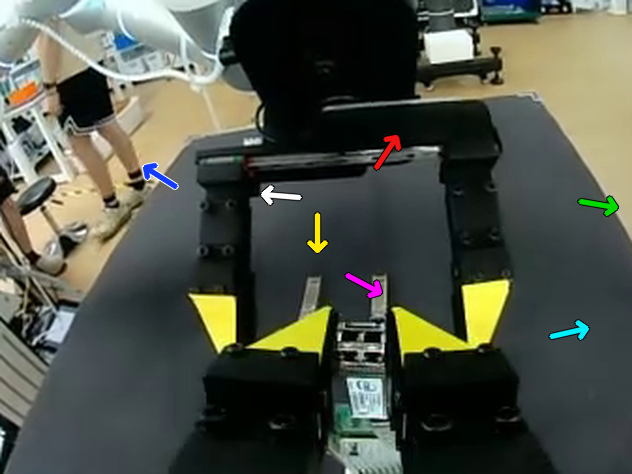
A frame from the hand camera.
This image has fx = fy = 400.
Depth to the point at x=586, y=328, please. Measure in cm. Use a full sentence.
The distance between the camera and the point at x=586, y=328 comes out to 28.6 cm.
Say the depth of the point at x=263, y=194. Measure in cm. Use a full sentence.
The point at x=263, y=194 has a depth from the camera of 56.5 cm.
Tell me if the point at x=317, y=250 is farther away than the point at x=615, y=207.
No
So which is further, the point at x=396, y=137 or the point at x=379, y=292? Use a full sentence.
Checking the point at x=396, y=137 against the point at x=379, y=292, the farther from the camera turns out to be the point at x=379, y=292.
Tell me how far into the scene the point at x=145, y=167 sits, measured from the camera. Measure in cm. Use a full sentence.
Measured from the camera, the point at x=145, y=167 is 246.8 cm away.
